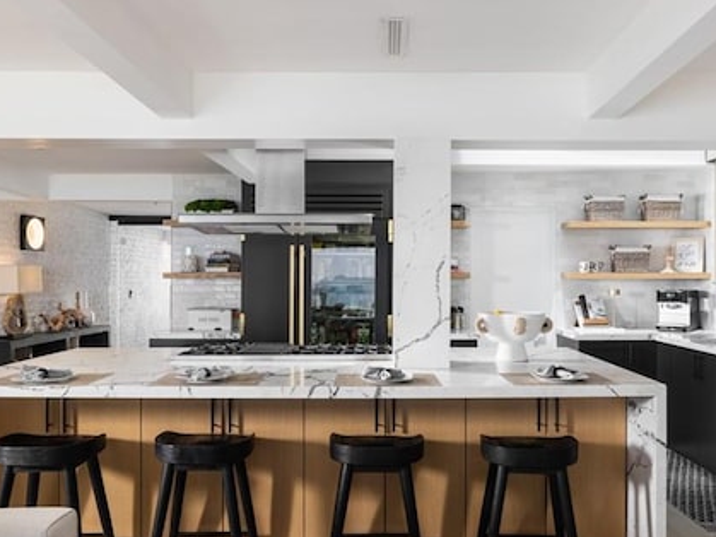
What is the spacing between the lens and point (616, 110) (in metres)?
3.46

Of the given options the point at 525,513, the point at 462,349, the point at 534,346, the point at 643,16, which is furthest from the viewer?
the point at 534,346

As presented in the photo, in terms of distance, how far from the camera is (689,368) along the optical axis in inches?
196

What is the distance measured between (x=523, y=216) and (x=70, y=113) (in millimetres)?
3906

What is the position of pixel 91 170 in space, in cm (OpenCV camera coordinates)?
(-260, -96, 691)

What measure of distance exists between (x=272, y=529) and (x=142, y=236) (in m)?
7.93

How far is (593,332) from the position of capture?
18.6 ft

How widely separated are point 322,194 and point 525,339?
2.86 metres

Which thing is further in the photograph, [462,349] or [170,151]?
[170,151]

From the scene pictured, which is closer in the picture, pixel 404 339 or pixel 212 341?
pixel 404 339

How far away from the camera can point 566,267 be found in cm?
615

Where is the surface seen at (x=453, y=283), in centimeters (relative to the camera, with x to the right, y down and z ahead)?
(87, 13, 621)

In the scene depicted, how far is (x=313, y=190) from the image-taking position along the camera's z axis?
5943 millimetres

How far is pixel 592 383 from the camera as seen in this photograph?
3074 mm

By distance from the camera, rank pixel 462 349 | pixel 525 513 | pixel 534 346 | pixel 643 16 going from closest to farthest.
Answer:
pixel 643 16, pixel 525 513, pixel 462 349, pixel 534 346

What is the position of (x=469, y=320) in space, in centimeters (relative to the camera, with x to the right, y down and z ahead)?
(101, 47, 618)

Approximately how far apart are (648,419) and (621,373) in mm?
348

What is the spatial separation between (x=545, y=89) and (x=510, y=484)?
6.76 ft

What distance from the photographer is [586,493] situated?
10.7 feet

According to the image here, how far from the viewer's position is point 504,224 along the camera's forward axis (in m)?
6.20

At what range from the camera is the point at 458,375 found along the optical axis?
3.38 meters

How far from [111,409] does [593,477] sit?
2.34 meters
